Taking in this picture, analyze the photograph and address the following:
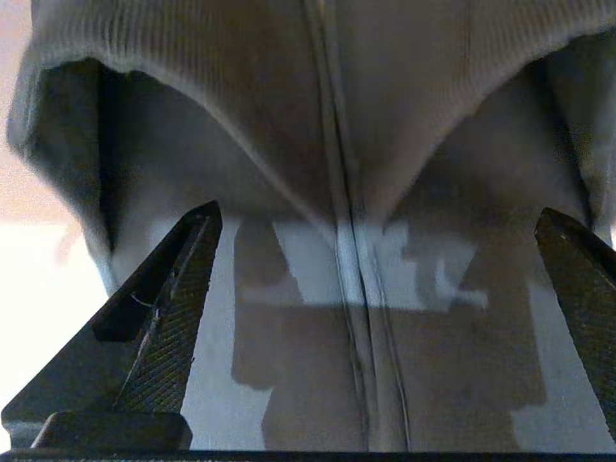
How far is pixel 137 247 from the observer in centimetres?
16.5

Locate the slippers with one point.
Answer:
[335, 129]

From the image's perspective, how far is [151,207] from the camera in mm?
166

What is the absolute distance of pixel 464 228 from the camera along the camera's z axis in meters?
0.149

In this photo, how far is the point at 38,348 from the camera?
222mm

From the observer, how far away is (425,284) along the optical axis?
0.147 metres
